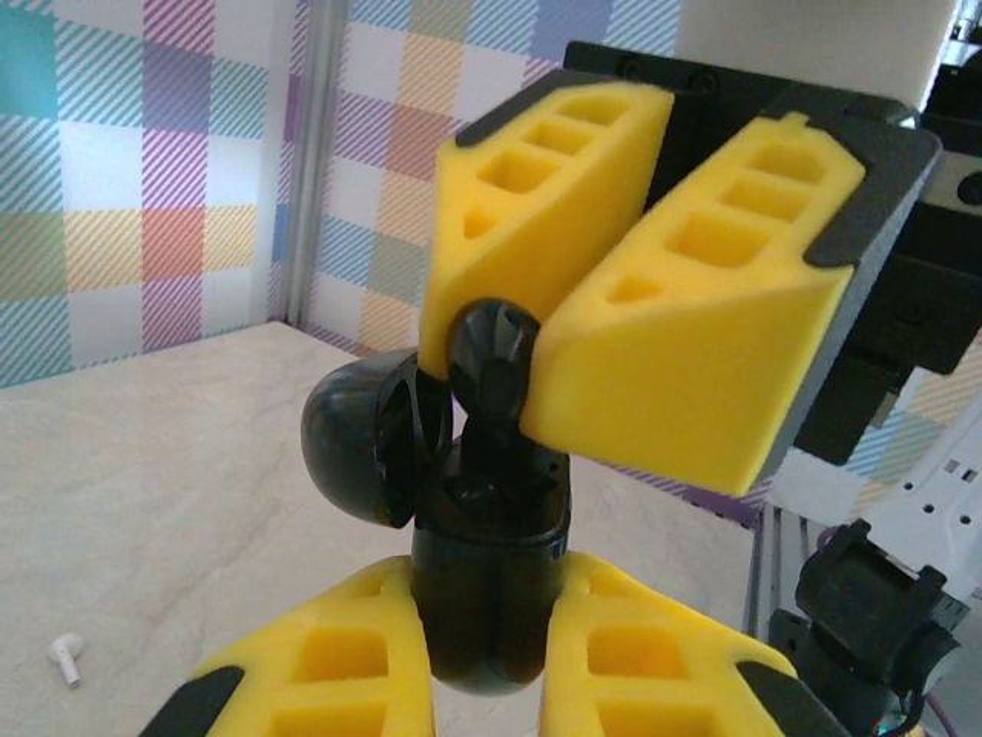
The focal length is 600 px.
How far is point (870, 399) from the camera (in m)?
0.118
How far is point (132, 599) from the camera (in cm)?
40.2
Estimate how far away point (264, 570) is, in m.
0.453
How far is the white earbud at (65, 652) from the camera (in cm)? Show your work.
Physical size ≈ 2.5 cm
Endpoints: (63, 677), (68, 632)
Apparent size = √((68 − 63)² + (677 − 632)²) = 45 px
Depth = focal length × physical size ÷ apparent size = 600 × 2.5 ÷ 45 = 33.3 cm
